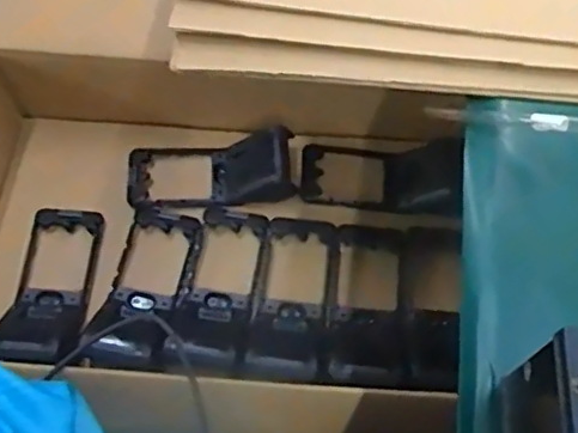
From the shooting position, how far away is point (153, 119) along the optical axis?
0.806 metres

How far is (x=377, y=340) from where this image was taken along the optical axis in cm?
67.4

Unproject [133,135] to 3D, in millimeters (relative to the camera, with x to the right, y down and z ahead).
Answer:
(-179, -93, 805)

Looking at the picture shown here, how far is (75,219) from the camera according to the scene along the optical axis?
29.93 inches

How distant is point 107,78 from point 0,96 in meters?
0.138

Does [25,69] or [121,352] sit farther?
[25,69]

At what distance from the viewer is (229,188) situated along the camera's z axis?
76.7cm

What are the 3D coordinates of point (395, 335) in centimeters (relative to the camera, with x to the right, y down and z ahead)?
(10.5, 11.7, 68.2)

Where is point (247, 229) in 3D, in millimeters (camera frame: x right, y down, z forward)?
(-45, 13, 748)

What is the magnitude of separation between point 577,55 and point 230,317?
40.8 centimetres

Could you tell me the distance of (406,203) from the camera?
2.440 ft

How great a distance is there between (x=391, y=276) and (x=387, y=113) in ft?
0.610

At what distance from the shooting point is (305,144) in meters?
0.789

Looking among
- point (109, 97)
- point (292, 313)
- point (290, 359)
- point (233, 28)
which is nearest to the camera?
point (233, 28)

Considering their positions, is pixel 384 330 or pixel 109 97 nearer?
pixel 384 330

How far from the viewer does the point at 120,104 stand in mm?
788

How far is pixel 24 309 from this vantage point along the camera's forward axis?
0.702m

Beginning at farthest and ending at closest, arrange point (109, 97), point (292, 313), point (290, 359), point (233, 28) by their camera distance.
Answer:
point (109, 97)
point (292, 313)
point (290, 359)
point (233, 28)

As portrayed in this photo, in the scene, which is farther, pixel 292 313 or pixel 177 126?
pixel 177 126

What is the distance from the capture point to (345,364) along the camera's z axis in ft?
2.087

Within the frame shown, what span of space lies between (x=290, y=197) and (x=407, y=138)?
15.4 centimetres

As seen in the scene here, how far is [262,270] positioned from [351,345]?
0.127 m

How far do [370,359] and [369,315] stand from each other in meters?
0.066
